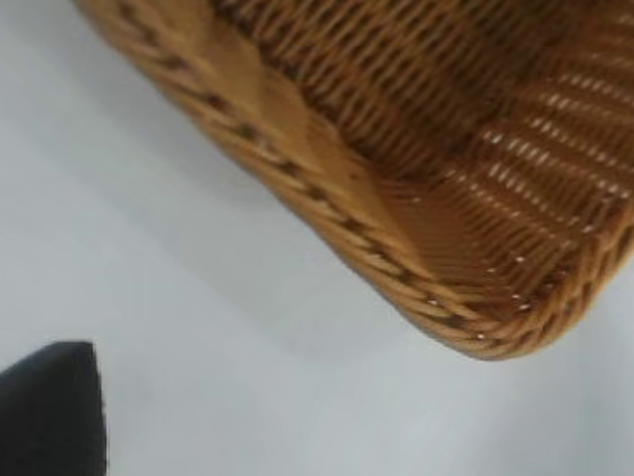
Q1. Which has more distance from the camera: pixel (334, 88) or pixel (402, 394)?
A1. Pixel (402, 394)

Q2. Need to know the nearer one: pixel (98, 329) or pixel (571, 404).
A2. Pixel (98, 329)

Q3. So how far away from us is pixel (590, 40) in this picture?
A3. 12.8 inches

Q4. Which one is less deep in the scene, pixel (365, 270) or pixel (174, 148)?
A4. Pixel (365, 270)

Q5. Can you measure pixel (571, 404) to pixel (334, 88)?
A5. 7.1 inches

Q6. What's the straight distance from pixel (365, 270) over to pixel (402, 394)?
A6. 5.2 inches

